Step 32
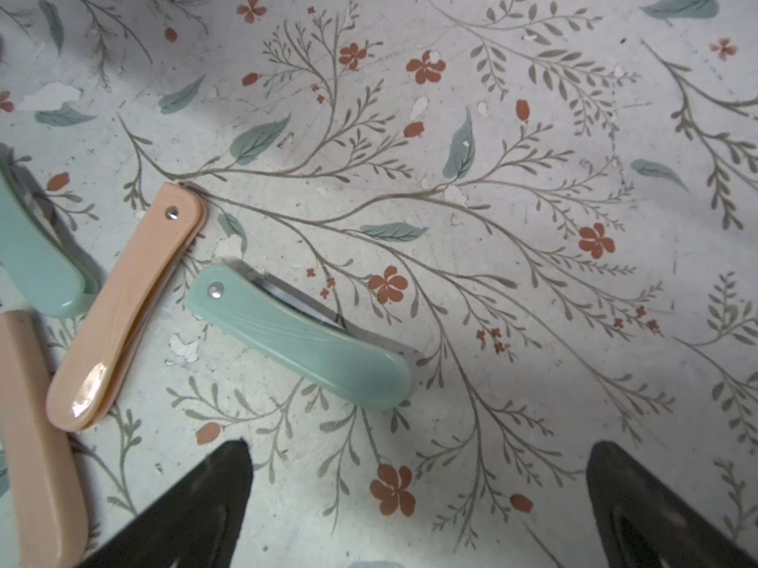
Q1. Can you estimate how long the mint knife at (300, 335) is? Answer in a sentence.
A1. That's around 9.9 centimeters.

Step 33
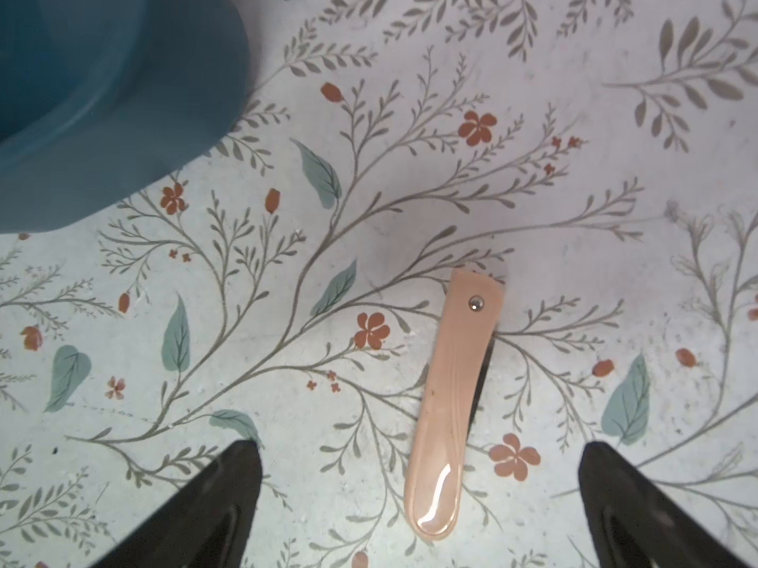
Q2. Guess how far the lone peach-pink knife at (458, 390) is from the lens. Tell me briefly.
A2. Maybe 13.9 centimeters.

